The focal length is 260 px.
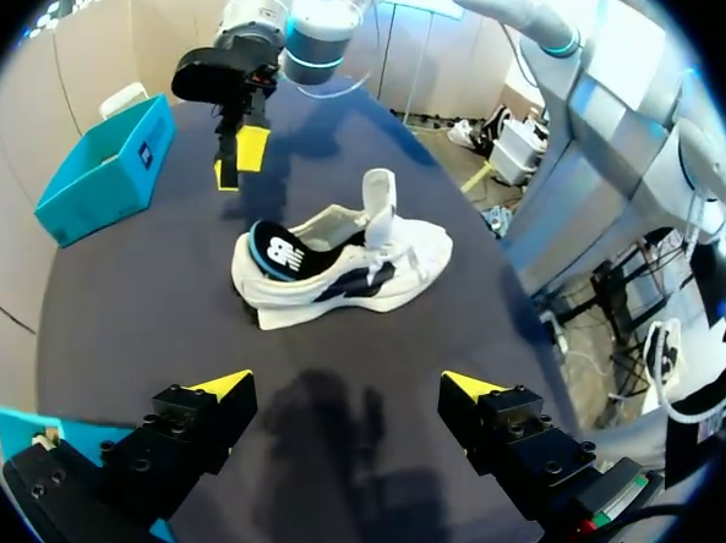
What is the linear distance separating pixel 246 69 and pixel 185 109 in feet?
2.49

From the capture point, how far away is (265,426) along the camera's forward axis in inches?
9.48

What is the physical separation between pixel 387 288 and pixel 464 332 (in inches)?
5.42

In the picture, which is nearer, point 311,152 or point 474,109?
point 311,152

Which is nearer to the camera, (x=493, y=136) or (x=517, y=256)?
(x=517, y=256)

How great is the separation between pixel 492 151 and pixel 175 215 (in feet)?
8.10

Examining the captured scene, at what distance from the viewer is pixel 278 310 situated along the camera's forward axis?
280mm

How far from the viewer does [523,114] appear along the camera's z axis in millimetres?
1934

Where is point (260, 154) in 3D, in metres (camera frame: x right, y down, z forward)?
(-0.103, -0.120, 0.230)

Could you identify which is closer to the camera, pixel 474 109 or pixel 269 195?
pixel 269 195

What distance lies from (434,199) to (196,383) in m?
0.49

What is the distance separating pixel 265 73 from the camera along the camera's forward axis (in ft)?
0.62

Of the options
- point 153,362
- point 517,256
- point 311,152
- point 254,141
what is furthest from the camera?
point 517,256

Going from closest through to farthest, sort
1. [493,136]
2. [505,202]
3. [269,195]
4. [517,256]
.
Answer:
1. [269,195]
2. [517,256]
3. [505,202]
4. [493,136]

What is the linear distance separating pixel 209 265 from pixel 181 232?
0.10m

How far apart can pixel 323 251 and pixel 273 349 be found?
135mm

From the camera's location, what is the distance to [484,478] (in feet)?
0.76

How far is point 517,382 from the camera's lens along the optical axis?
308mm

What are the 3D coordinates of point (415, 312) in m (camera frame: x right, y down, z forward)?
(0.072, 0.056, 0.346)

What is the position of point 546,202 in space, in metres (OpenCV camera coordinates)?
(0.508, -0.192, 0.565)

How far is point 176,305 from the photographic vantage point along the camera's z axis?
0.965ft

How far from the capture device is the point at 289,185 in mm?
442

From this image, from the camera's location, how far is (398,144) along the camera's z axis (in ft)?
1.86
